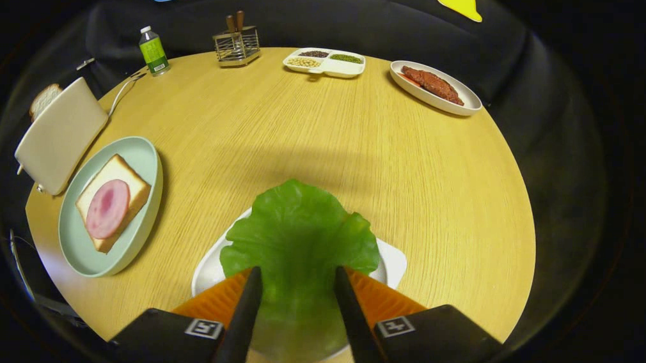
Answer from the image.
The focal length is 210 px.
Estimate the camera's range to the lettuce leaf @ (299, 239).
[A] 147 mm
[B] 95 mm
[A] 147 mm
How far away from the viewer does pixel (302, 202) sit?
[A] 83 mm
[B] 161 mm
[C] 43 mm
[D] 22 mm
[B] 161 mm
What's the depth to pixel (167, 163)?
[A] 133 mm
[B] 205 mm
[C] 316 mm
[B] 205 mm
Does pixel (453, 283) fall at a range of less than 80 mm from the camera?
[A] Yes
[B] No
[B] No
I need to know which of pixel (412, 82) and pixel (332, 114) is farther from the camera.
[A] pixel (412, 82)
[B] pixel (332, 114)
[A] pixel (412, 82)
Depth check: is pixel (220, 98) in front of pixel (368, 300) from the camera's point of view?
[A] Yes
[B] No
[B] No
